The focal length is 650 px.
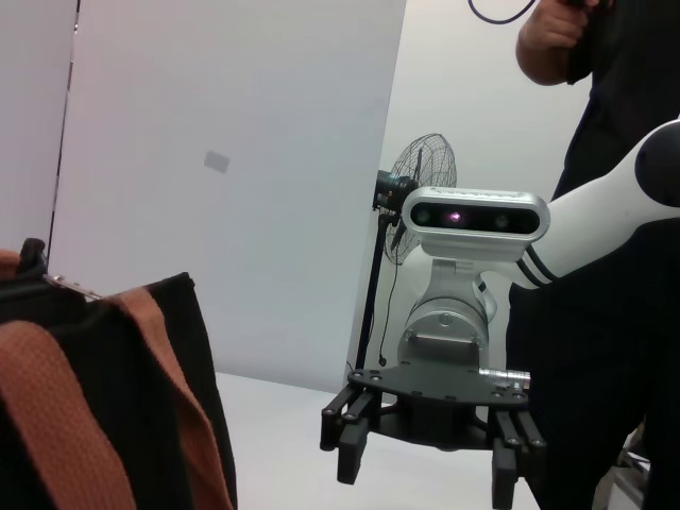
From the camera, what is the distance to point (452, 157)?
2.508 meters

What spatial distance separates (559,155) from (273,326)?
196.4 centimetres

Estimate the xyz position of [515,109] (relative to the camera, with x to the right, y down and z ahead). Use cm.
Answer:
(69.1, -56.0, 246.3)

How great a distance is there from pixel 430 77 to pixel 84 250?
73.99 inches

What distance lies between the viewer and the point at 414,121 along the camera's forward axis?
2514 mm

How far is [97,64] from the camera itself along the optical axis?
84.0 centimetres

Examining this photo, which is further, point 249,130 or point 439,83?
point 439,83

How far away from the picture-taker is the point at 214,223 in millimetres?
846

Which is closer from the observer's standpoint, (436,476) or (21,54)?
(436,476)

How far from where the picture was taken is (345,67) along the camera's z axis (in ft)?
2.656

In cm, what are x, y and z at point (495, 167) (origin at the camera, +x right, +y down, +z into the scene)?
(63.1, -35.2, 252.1)

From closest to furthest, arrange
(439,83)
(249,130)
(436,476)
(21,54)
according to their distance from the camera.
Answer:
(436,476) → (21,54) → (249,130) → (439,83)

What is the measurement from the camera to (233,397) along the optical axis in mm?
766

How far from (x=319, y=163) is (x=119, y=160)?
262 millimetres

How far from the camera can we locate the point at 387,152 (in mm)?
2545

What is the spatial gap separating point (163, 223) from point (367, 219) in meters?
0.268

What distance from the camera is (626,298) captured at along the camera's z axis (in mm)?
884

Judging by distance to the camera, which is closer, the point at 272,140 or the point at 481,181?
the point at 272,140

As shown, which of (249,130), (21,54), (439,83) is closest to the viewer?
(21,54)

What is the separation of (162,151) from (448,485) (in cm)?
53.5

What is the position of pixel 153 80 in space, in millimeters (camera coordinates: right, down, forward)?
(-230, -228, 836)

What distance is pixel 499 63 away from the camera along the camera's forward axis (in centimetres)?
243.0

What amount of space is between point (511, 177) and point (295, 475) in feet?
6.973
